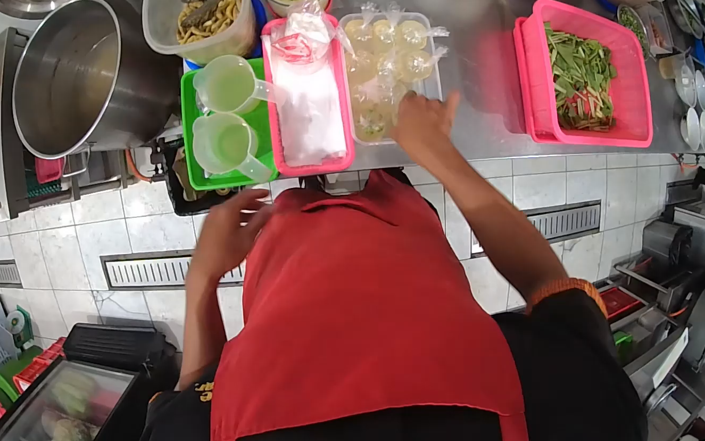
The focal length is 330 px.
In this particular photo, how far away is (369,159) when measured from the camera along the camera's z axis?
73.3 cm

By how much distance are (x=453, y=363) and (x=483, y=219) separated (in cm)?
25.3

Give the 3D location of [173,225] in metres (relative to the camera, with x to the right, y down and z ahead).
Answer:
(-0.879, 0.031, 1.441)

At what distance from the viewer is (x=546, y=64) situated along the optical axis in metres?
0.486

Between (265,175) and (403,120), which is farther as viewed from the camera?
(265,175)

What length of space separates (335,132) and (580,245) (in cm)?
196.5

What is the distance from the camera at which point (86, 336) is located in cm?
133.2

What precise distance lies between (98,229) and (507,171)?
229.0cm

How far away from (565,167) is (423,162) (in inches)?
67.19

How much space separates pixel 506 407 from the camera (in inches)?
6.54

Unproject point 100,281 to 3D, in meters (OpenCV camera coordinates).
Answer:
(-1.502, 0.380, 1.508)

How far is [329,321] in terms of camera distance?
0.254 metres

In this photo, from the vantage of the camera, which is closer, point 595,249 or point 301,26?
point 301,26

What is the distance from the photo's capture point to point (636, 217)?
71.96 inches

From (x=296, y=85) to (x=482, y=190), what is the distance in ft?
1.224

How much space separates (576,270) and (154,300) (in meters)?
2.626

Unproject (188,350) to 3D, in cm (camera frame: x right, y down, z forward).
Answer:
(-21.3, 17.4, 36.9)

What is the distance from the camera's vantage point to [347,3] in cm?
54.7

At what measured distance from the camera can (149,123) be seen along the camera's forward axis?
0.814 m

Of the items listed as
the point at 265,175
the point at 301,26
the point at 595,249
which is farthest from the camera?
the point at 595,249

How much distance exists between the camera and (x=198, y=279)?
1.161ft

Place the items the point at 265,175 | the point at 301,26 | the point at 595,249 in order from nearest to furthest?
the point at 301,26 < the point at 265,175 < the point at 595,249
